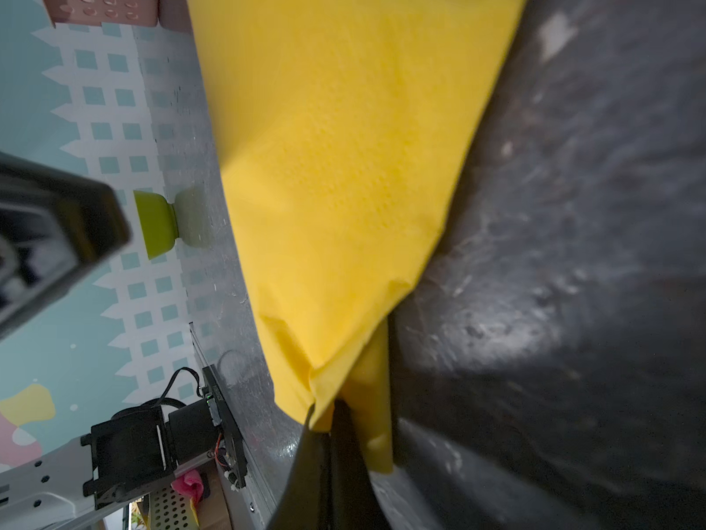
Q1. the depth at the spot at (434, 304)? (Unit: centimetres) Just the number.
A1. 6.8

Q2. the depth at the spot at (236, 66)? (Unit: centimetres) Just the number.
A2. 7.8

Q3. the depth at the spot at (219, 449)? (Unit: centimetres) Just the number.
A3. 40.7

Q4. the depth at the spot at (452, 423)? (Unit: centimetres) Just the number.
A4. 7.1

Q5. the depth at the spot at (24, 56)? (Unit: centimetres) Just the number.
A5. 45.8

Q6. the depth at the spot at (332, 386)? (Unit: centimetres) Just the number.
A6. 8.1

